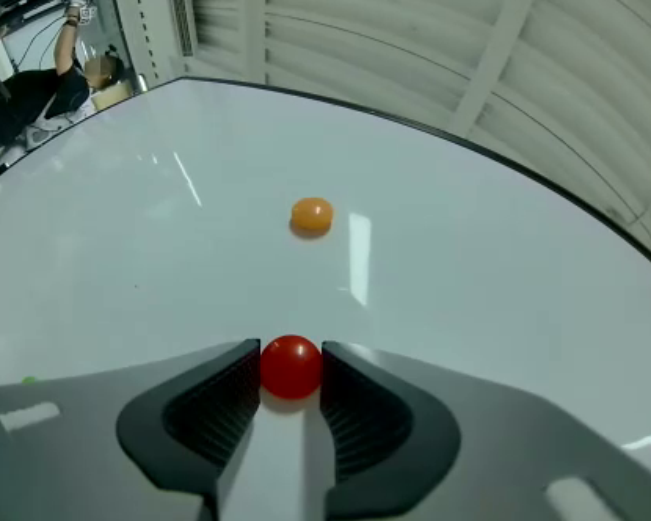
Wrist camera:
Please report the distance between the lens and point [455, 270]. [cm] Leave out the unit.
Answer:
14.4
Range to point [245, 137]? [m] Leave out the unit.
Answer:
0.238
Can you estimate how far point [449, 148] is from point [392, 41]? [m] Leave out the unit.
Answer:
1.377
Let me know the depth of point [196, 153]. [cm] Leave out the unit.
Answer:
21.7
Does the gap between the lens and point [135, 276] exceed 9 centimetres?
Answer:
yes
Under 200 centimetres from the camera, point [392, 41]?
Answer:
yes
